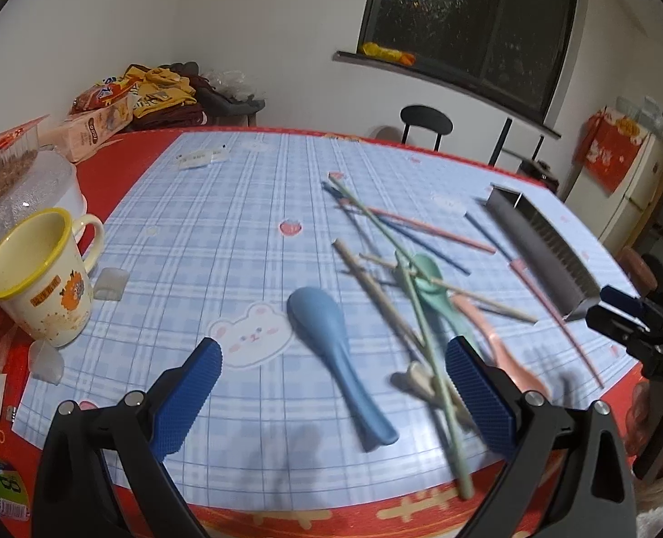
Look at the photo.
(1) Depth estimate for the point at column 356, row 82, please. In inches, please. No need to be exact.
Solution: 43 inches from the camera.
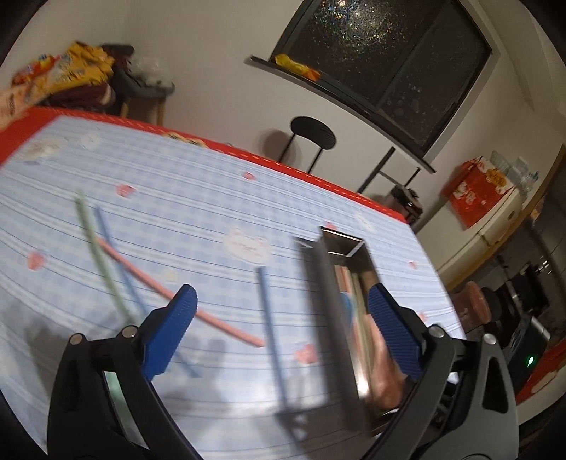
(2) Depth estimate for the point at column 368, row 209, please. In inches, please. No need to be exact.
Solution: 22 inches from the camera.
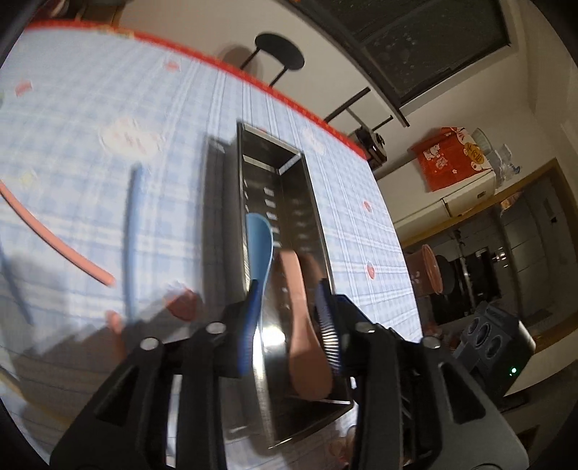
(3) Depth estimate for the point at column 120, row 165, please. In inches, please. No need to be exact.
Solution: 5 inches from the camera.
